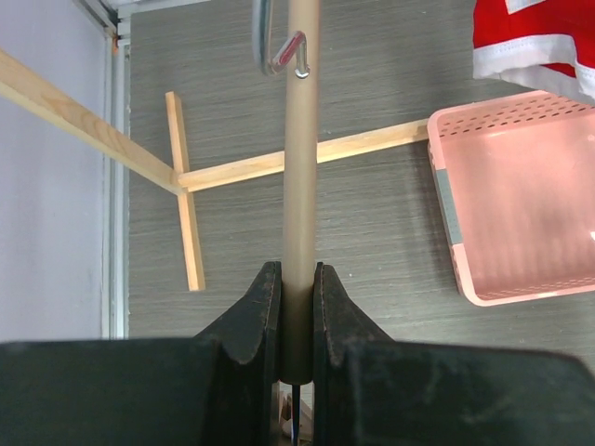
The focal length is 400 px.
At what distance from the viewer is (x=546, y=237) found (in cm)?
46.8

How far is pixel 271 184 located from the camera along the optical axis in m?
0.529

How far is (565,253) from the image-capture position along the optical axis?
0.462m

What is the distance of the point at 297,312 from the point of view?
119 mm

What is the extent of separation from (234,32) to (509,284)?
0.496m

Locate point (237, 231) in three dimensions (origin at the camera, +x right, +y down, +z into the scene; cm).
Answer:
(-7.8, 1.2, 52.5)

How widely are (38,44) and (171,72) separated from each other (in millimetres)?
163

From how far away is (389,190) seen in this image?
50.6 cm

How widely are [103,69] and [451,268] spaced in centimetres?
58.0

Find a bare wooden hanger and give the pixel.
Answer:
(301, 158)

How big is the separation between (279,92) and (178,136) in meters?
0.149

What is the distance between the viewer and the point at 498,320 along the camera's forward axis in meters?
0.463

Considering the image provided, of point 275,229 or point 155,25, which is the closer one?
point 275,229

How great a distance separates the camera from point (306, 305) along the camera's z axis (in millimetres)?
120

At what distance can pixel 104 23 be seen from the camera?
2.055 ft

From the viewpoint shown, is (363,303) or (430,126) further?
(363,303)

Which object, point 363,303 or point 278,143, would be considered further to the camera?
point 278,143

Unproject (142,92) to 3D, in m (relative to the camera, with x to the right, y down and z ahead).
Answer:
(-0.224, -0.189, 0.580)
